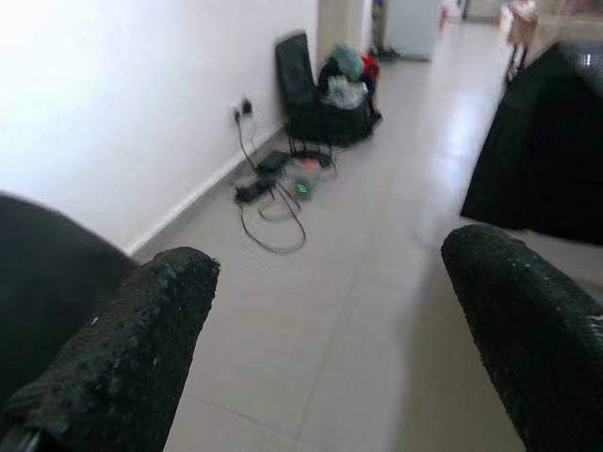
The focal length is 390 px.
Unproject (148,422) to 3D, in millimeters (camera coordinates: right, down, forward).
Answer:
(-27, 33, 66)

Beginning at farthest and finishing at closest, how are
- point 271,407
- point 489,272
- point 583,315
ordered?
point 271,407, point 489,272, point 583,315

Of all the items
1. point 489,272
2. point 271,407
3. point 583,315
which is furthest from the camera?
point 271,407

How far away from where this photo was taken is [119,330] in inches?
2.50

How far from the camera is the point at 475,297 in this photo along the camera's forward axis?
85mm

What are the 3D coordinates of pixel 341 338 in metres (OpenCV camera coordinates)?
(0.087, 0.288, 0.992)

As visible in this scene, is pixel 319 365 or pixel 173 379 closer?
pixel 173 379

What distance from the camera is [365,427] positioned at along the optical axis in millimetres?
837

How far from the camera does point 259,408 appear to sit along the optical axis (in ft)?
2.848

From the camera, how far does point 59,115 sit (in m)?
0.878

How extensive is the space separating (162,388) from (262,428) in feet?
2.870

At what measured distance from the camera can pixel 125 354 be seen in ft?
0.201

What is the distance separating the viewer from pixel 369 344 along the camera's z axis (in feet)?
3.211

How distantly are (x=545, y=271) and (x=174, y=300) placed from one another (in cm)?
7.4

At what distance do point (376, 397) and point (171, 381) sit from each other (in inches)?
35.48

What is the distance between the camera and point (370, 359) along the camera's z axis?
37.25 inches

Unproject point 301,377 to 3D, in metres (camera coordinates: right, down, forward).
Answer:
(-0.016, 0.357, 0.915)

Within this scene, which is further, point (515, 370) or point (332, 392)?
point (332, 392)

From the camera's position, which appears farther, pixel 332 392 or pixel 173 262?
pixel 332 392

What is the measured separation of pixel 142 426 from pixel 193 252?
4.0 centimetres

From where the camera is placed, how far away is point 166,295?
0.076 meters

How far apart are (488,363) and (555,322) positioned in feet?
0.065
